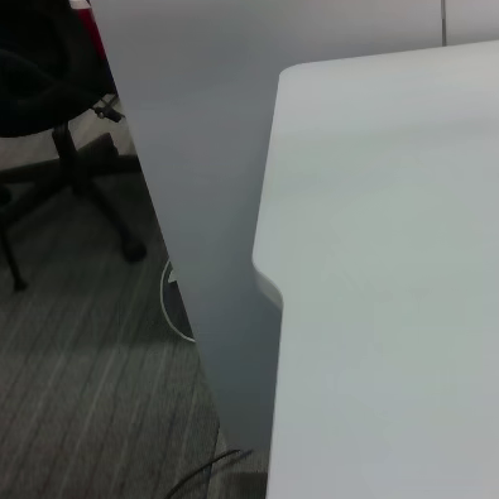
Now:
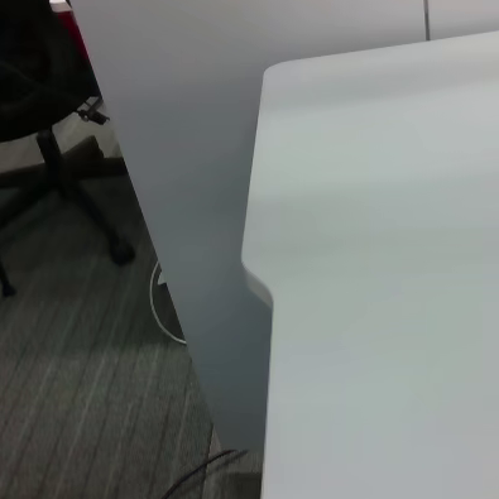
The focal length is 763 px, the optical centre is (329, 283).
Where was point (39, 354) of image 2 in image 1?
[49, 348]
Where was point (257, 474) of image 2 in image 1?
[262, 474]
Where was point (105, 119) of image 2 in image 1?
[120, 117]
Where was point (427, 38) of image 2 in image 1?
[444, 43]
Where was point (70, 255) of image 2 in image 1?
[82, 251]
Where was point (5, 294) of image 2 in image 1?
[17, 289]
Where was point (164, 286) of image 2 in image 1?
[175, 284]
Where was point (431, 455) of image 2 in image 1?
[437, 461]
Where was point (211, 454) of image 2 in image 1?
[217, 453]
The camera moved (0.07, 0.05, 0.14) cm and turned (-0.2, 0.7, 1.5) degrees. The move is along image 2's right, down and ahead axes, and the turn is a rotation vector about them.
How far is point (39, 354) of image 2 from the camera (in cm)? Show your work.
Same point in image 1: (49, 348)
Lens distortion: small
Without the rotation = (49, 348) rotated by (0.2, -0.7, -1.5) degrees = (40, 353)
Parallax in x = 40 - 39 = 1 px, too small to triangulate
Estimated depth ~ 167.8 cm
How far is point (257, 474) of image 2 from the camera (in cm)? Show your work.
Same point in image 1: (262, 474)
Lens distortion: small
Without the rotation = (262, 474) rotated by (0.2, -0.7, -1.5) degrees = (258, 473)
Parallax in x = 258 - 257 = 1 px, too small to triangulate
Estimated depth ~ 133.0 cm
